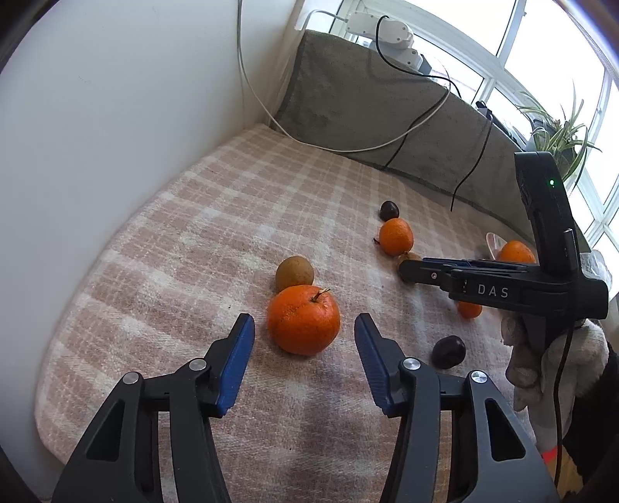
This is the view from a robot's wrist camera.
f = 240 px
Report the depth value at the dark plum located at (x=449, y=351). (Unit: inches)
5.7
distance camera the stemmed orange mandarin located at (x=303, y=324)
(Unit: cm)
11.5
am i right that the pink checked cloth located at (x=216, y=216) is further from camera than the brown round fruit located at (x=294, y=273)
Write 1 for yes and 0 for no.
1
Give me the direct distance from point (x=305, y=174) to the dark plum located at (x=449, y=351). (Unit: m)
0.249
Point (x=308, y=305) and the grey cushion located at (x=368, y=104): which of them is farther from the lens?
grey cushion located at (x=368, y=104)
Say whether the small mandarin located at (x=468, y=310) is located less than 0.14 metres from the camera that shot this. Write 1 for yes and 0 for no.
0
